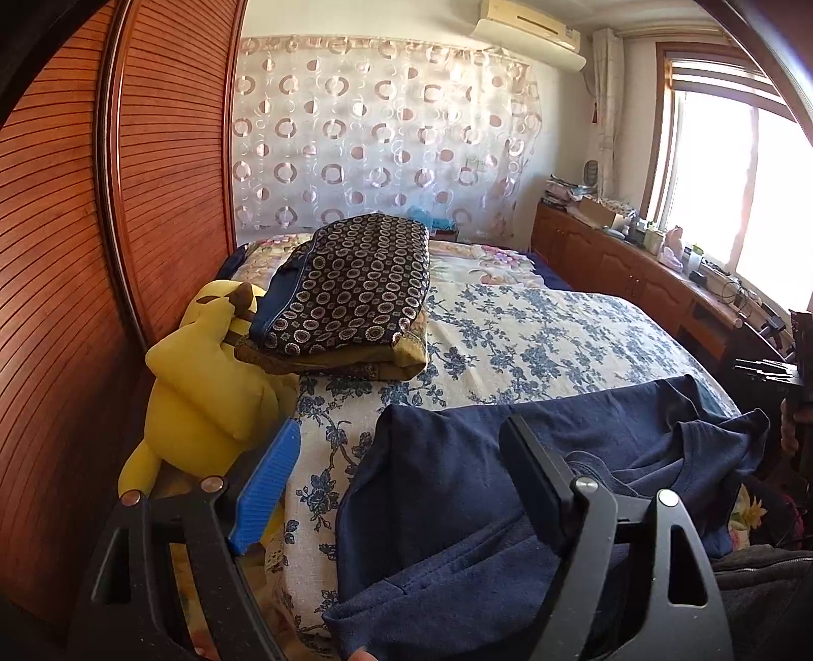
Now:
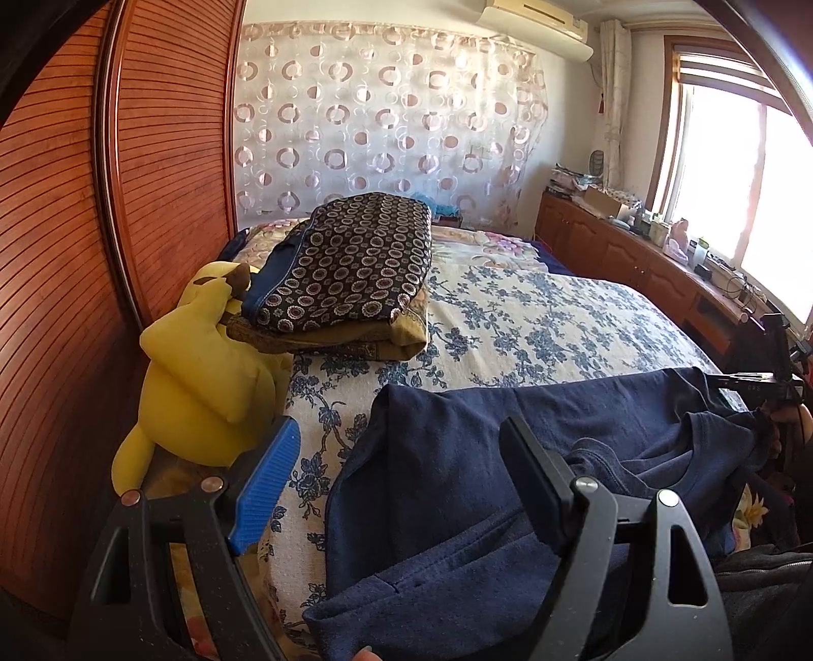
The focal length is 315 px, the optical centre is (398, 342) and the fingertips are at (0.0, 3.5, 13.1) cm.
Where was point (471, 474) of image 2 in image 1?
[469, 487]
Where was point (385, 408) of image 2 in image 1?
[389, 426]
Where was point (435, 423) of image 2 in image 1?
[435, 440]
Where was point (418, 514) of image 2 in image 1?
[421, 524]
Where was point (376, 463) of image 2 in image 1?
[381, 478]
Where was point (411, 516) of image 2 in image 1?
[414, 526]
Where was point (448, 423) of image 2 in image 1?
[448, 440]
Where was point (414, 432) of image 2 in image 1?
[416, 449]
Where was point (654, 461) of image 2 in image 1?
[645, 470]
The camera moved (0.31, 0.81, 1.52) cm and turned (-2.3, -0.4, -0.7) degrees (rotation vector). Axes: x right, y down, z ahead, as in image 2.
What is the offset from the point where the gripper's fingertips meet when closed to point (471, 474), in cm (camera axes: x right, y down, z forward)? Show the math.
In image 1: (469, 487)
Lens distortion: small
With the camera's turn undone = (469, 487) rotated by (2.3, 0.4, 0.7) degrees = (468, 473)
Disparity in x = 468 − 471 = -3 px, too small to triangulate
Depth by eye ≈ 18.4 cm
Right of the camera ≈ 4.6 cm
Down from the camera ≈ 8.4 cm
Offset = (right, down, depth) − fingertips = (4.6, 8.4, 18.4) − (0.0, 3.5, 13.1) = (4.6, 4.9, 5.3) cm
Between the fingers? no
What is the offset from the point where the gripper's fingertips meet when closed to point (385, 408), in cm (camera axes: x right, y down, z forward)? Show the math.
In image 1: (389, 426)
Lens distortion: small
With the camera's turn undone = (389, 426) rotated by (2.3, 0.4, 0.7) degrees = (390, 412)
Disparity in x = 390 − 385 = 5 px, too small to triangulate
Depth by eye ≈ 22.1 cm
Right of the camera = (x − centre x) × depth / focal length = (385 − 398) × 22.1 / 315 = -0.9 cm
Down from the camera = (y − centre y) × depth / focal length = (408 − 342) × 22.1 / 315 = 4.6 cm
Offset = (right, down, depth) − fingertips = (-0.9, 4.6, 22.1) − (0.0, 3.5, 13.1) = (-0.9, 1.1, 9.0) cm
Between the fingers? no
